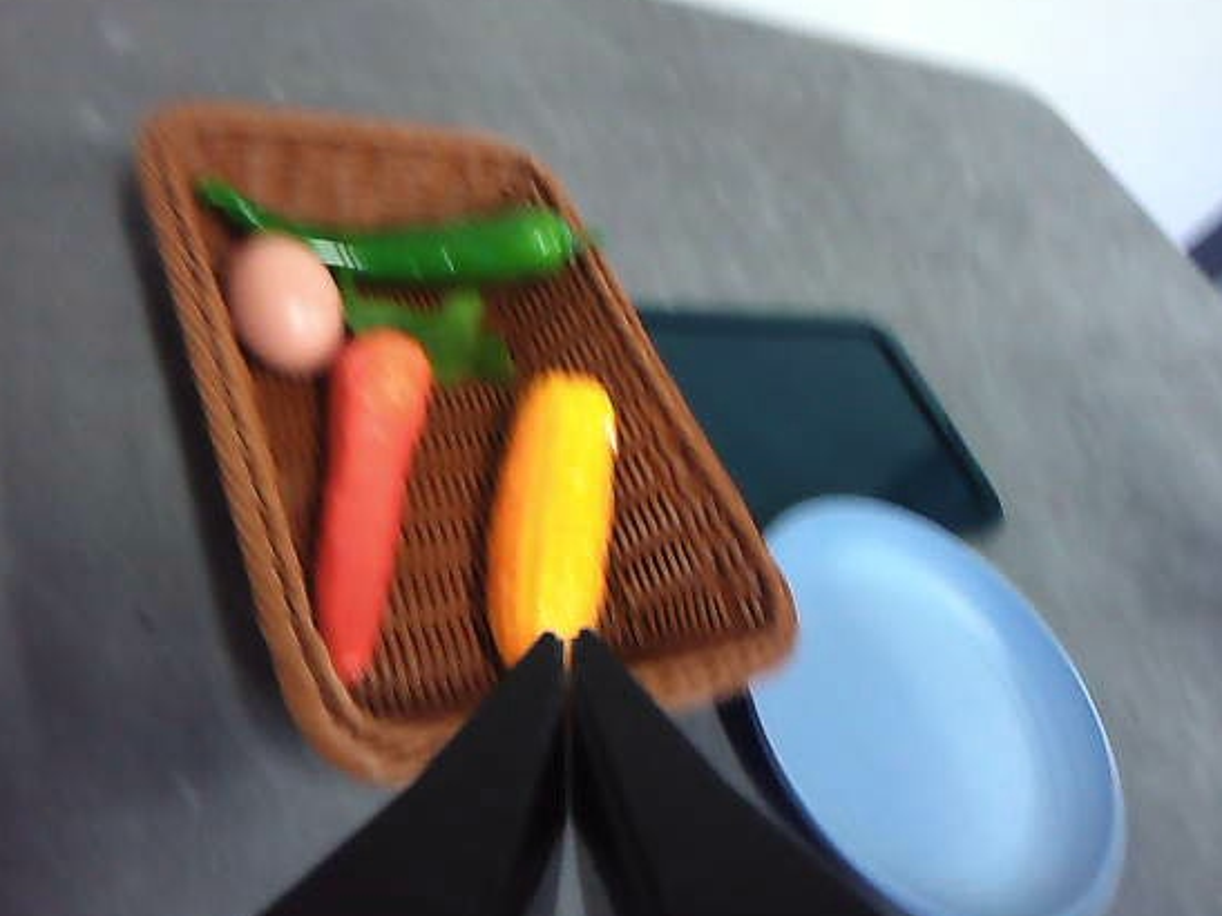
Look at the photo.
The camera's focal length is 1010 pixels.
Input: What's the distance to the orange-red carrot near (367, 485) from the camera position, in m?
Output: 0.366 metres.
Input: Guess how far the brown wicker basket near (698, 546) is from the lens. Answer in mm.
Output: 410 millimetres.
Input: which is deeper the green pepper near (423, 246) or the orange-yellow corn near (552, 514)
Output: The green pepper.
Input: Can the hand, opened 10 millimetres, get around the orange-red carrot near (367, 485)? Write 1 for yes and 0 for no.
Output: 0
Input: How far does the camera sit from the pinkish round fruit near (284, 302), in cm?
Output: 39.3 centimetres.
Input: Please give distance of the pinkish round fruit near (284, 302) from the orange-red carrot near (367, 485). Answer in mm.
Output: 83 millimetres.
